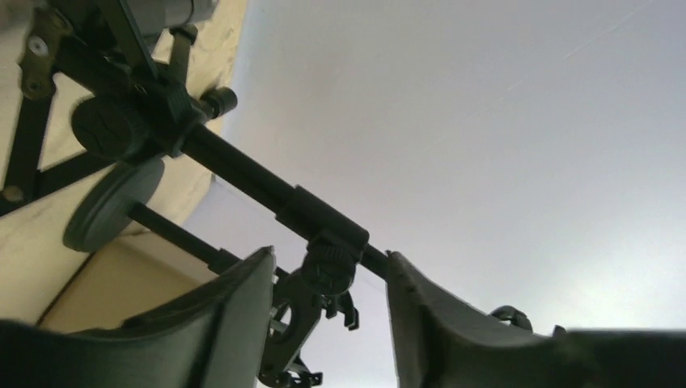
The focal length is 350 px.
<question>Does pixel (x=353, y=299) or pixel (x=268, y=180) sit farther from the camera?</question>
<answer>pixel (x=353, y=299)</answer>
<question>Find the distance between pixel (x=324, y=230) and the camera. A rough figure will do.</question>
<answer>147 mm</answer>
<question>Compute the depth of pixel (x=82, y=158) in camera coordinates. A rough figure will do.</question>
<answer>135 mm</answer>
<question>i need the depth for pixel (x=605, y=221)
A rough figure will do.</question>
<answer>372 mm</answer>
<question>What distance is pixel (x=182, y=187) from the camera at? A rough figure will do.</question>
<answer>588 mm</answer>
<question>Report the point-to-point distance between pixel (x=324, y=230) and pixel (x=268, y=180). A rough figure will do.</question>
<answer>31 mm</answer>
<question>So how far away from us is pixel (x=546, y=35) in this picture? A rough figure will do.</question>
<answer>251 mm</answer>
